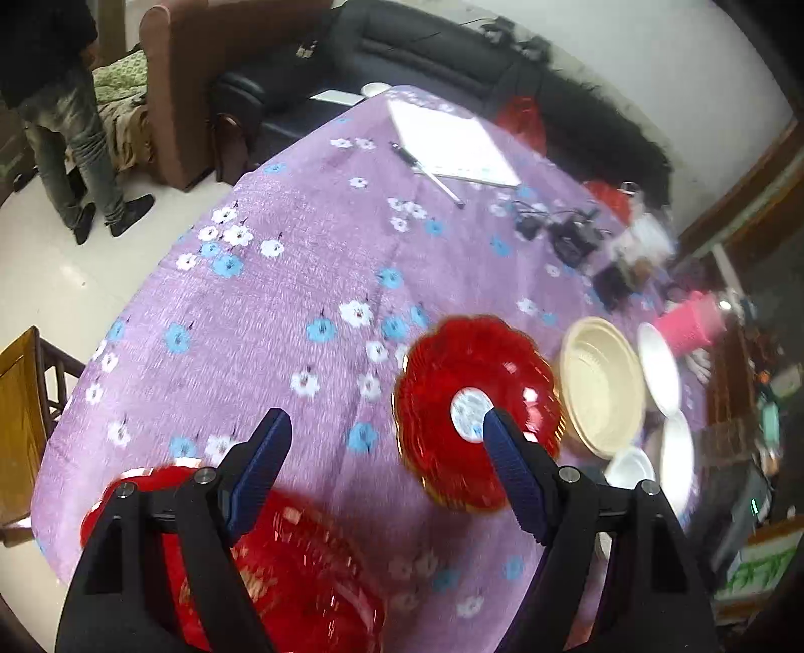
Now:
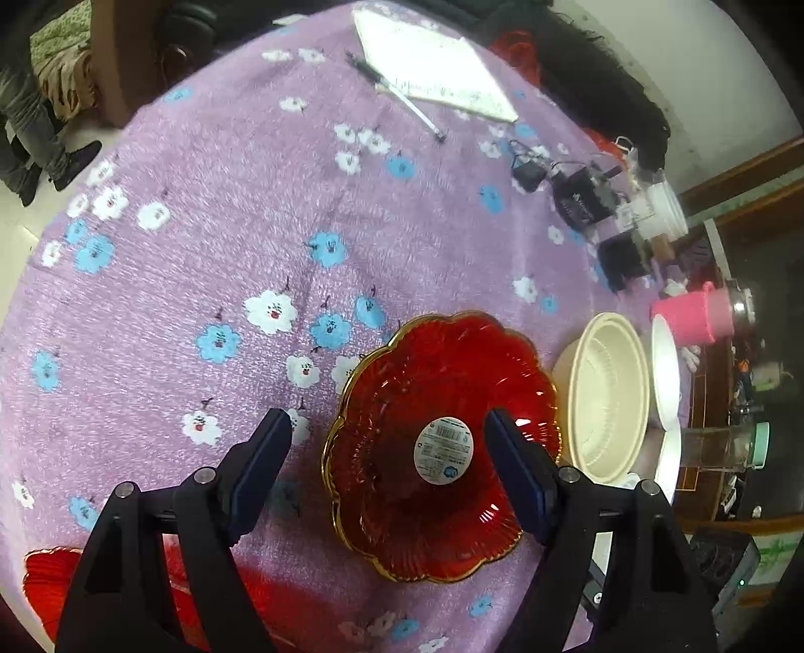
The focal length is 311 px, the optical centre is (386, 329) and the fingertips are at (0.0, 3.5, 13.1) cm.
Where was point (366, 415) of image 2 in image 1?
[417, 383]
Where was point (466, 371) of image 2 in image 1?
[485, 359]
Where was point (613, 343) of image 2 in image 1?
[605, 345]
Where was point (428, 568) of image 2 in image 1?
[468, 498]
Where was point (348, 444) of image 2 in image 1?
[407, 402]
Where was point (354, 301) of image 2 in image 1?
[409, 309]
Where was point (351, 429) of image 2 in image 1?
[408, 392]
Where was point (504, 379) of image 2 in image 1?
[513, 365]
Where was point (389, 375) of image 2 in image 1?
[432, 358]
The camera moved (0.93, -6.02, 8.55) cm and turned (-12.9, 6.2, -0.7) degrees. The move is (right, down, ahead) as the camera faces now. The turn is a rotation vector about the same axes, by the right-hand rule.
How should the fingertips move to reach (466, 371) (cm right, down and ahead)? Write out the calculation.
Match in image 1: (485, 359)
Lens distortion: small
Without the rotation = (485, 359) rotated by (12.9, -6.2, 0.7) degrees = (449, 290)
Parallax in y = 290 − 371 = -81 px
Pixels from centre = 290 − 329 = -39 px
Depth = (focal length × move down − pixels from centre × move ahead) ÷ parallax = (311 × (-6.02) − (-39) × 8.55) ÷ (-81) = (-1872.22 − (-333.45)) ÷ (-81) = -1538.77 ÷ (-81) = 19.0 cm
Right of the camera ≈ 5.0 cm
Down from the camera ≈ 2.7 cm
Offset = (right, down, depth) − fingertips = (5.0, 2.7, 19.0) − (0.0, 3.5, 13.1) = (5.0, -0.8, 5.9) cm
If I closed now, would that point be between the fingertips? no
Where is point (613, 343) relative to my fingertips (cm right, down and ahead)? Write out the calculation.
Match in image 1: (605, 345)
Lens distortion: large, but it mostly cancels out here
Without the rotation = (605, 345) rotated by (12.9, -6.2, 0.7) degrees = (561, 278)
Parallax in y = 278 − 343 = -65 px
Pixels from centre = 278 − 329 = -51 px
Depth = (focal length × move down − pixels from centre × move ahead) ÷ parallax = (311 × (-6.02) − (-51) × 8.55) ÷ (-65) = (-1872.22 − (-436.05)) ÷ (-65) = -1436.17 ÷ (-65) = 22.1 cm
Right of the camera ≈ 20.1 cm
Down from the camera ≈ 1.2 cm
Offset = (right, down, depth) − fingertips = (20.1, 1.2, 22.1) − (0.0, 3.5, 13.1) = (20.1, -2.3, 9.0) cm
If I closed now, would that point be between the fingertips? no
